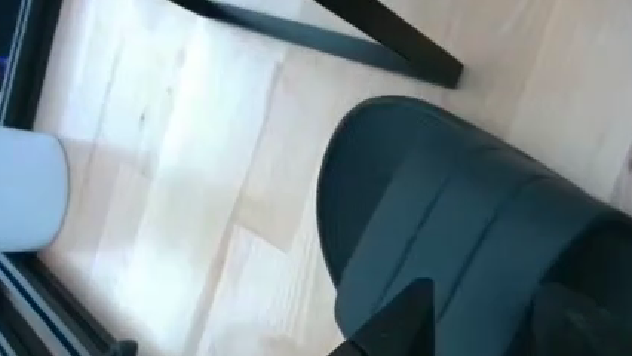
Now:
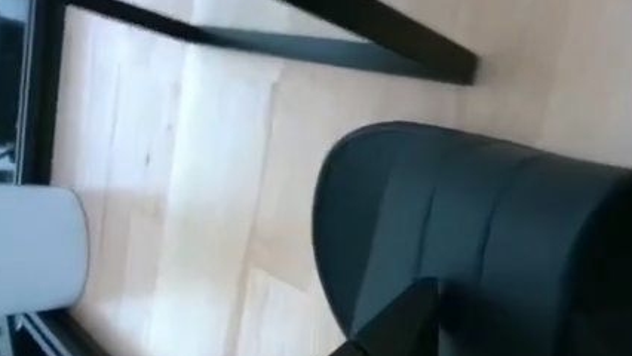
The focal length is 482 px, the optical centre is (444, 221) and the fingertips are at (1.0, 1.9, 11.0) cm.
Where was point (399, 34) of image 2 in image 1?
[397, 36]
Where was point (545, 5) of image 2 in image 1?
[523, 30]
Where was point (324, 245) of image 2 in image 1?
[326, 203]
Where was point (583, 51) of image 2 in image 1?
[549, 72]
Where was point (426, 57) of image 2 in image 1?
[419, 59]
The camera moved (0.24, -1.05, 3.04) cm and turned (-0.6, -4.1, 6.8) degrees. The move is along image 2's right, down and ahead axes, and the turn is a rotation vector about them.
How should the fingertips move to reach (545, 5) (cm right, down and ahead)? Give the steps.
Match in image 1: (523, 30)
Lens distortion: small
Corrected for the turn = (523, 30) rotated by (0.6, 4.1, -6.8) degrees = (535, 11)
Disparity in x = 535 - 545 = -10 px
Pixels from centre = 535 - 444 = 91 px
Depth = (focal length * move right - pixels from centre * move ahead) / disparity = (482 * 0.24 - 91 * 3.04) / (-10) = (115.68 - 276.64) / (-10) = -160.96 / (-10) = 16.1 cm
Right of the camera = (x - centre x) * depth / focal length = (545 - 444) * 16.1 / 482 = 3.4 cm
Down from the camera = (y - centre y) * depth / focal length = (5 - 221) * 16.1 / 482 = -7.2 cm
From the fingertips = (right, down, depth) - fingertips = (3.4, -7.2, 16.1) - (1.0, 1.9, 11.0) = (2.4, -9.1, 5.1) cm
If I closed now, would that point be between the fingertips? no
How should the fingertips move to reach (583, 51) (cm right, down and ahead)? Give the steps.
Match in image 1: (549, 72)
Lens distortion: small, but the parallax is too slight for a reliable depth
Estimated depth ≈ 14.9 cm
Right of the camera = (x - centre x) * depth / focal length = (583 - 444) * 14.9 / 482 = 4.3 cm
Down from the camera = (y - centre y) * depth / focal length = (51 - 221) * 14.9 / 482 = -5.3 cm
From the fingertips = (right, down, depth) - fingertips = (4.3, -5.3, 14.9) - (1.0, 1.9, 11.0) = (3.3, -7.2, 3.9) cm
If I closed now, would that point be between the fingertips? no
